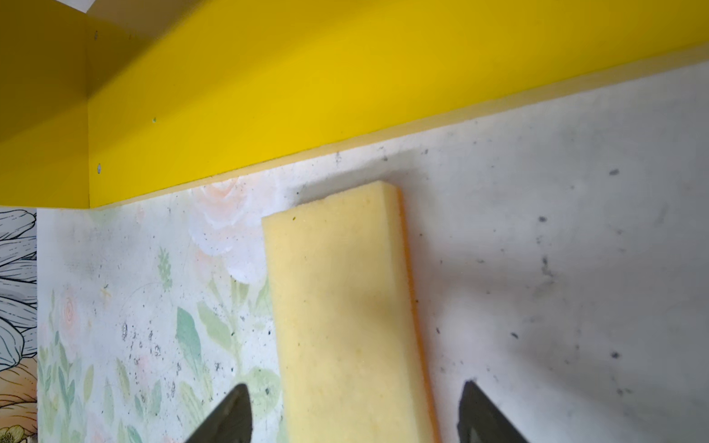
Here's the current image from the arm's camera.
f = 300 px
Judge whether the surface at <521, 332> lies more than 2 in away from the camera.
Yes.
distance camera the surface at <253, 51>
Around 0.172 m.
